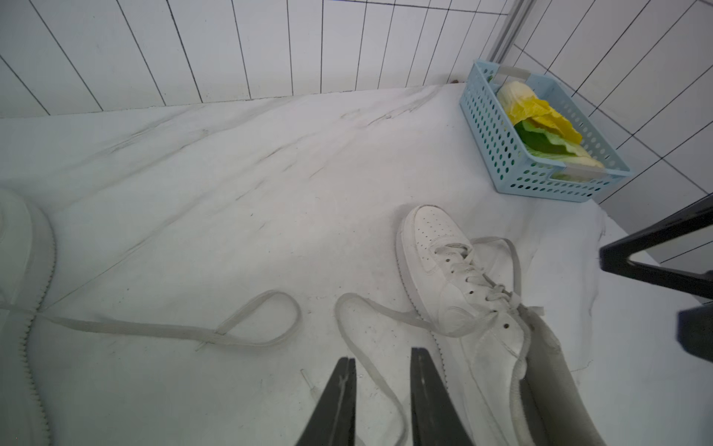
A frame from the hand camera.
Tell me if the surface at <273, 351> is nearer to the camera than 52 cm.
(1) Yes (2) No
(1) Yes
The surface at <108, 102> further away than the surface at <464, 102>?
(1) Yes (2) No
(2) No
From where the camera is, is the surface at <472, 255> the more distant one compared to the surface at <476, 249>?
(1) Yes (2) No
(2) No
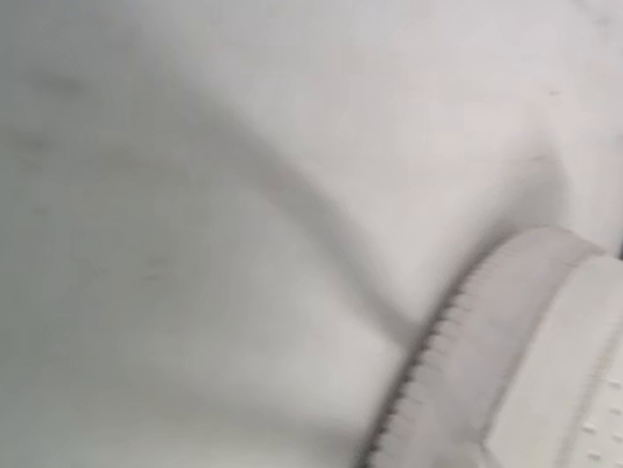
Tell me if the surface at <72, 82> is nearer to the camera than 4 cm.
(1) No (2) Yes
(1) No
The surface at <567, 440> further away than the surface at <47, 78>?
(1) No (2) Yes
(2) Yes
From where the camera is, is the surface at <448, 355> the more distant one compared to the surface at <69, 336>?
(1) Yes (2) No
(1) Yes
